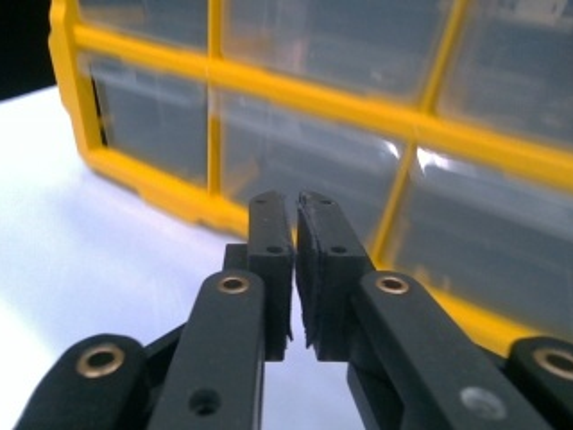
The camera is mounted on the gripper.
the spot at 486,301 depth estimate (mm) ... 215
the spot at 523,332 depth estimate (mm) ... 209
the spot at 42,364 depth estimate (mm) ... 189
